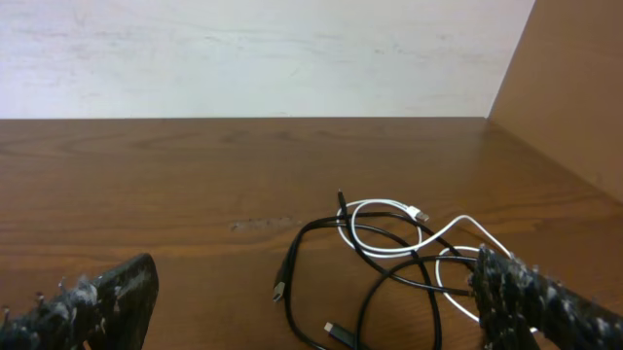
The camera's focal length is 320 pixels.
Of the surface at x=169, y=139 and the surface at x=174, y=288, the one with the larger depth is the surface at x=169, y=139.
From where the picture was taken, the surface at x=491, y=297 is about 3.3 inches away.
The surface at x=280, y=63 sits 23.3 inches from the camera.
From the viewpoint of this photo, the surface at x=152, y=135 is 20.5 inches away.
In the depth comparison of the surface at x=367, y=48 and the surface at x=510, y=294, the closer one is the surface at x=510, y=294.
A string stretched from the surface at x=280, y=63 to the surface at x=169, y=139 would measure 9.5 inches.
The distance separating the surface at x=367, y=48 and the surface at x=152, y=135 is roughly 16.8 inches.
